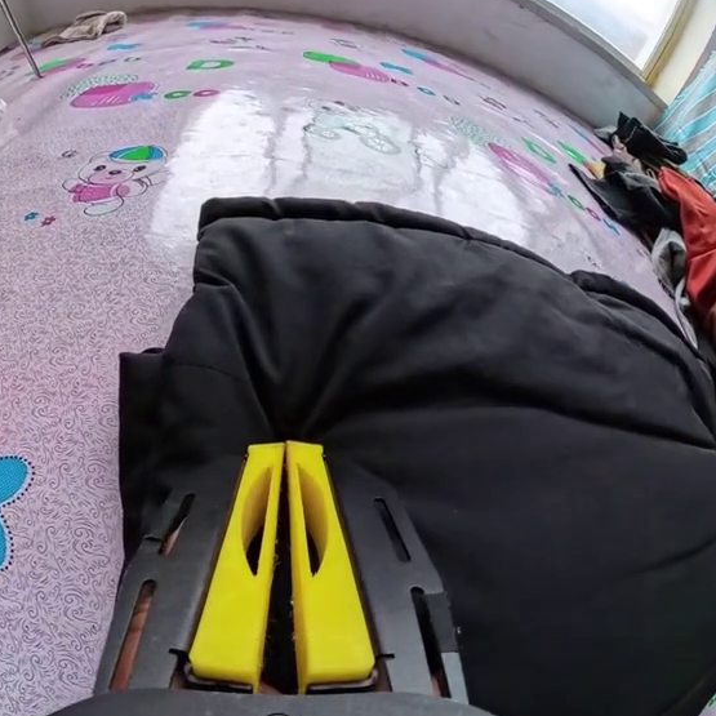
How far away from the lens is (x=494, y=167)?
0.516m

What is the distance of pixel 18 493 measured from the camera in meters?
0.122

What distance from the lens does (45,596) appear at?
102 millimetres

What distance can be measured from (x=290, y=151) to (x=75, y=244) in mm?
238

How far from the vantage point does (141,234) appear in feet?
0.791

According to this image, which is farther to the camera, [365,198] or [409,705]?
[365,198]

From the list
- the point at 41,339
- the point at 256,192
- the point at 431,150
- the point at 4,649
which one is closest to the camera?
the point at 4,649

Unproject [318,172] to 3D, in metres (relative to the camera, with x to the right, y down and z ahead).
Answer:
(-0.031, -0.188, 0.350)

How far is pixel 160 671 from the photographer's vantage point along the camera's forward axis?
4.0 cm

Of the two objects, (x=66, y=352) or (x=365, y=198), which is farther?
(x=365, y=198)

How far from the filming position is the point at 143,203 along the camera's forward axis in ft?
0.860

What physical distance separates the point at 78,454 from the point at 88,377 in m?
0.048

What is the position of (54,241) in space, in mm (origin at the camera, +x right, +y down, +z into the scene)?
(-228, -111, 220)

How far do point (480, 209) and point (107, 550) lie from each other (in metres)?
0.466

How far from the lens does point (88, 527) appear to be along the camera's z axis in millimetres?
130

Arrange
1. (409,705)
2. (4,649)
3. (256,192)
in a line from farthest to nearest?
(256,192) → (4,649) → (409,705)

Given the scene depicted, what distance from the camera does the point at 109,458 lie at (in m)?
0.152

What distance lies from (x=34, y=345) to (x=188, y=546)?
0.202m

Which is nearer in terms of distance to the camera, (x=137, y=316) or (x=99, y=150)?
(x=137, y=316)

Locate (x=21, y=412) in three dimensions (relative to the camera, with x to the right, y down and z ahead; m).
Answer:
(-0.190, 0.019, 0.146)

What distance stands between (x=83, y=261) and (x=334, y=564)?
269 millimetres

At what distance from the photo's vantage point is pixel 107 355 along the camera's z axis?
18.2cm

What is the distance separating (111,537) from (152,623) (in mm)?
120
